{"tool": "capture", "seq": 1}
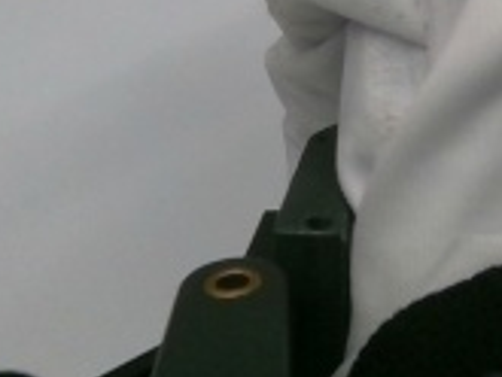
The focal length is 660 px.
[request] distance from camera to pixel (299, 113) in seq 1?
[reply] Roughly 13.3 cm.
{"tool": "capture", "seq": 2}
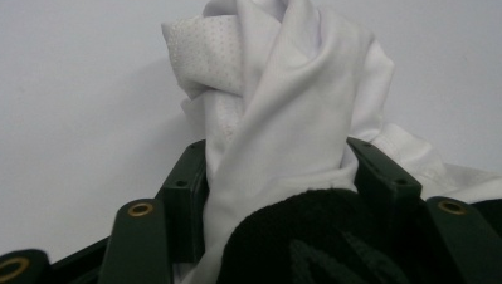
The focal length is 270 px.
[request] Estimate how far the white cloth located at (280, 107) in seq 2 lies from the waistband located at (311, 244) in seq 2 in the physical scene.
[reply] About 3.9 cm apart.
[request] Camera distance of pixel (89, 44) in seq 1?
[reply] 25.2 cm.
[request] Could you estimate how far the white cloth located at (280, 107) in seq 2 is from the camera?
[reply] Looks like 8.0 cm.
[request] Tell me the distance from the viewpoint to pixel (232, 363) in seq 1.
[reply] Around 6.3 cm.
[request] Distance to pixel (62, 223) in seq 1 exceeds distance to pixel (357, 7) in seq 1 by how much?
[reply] Something like 12.6 cm.
